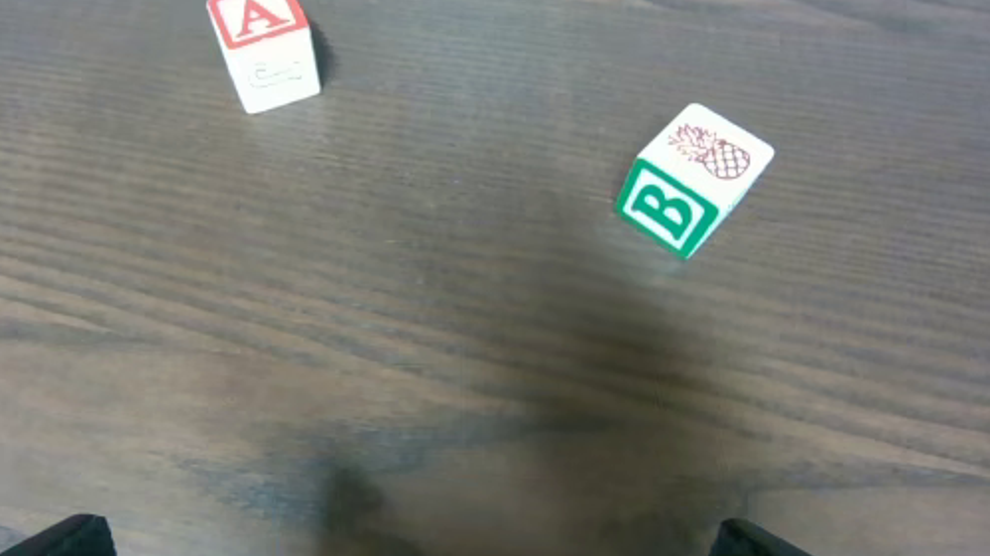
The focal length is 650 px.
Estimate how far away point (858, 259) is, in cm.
21.1
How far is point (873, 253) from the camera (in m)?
0.212
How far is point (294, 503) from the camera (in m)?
0.182
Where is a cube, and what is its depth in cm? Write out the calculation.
Position in the image: (705, 157)
Endpoints: (649, 144), (732, 209)
Size in pixels = √((732 − 649)² + (209 − 144)²) = 105 px
Physical size ≈ 3.1 cm
Distance from the camera = focal length × physical size / size in pixels = 650 × 3.1 / 105 = 19.2 cm
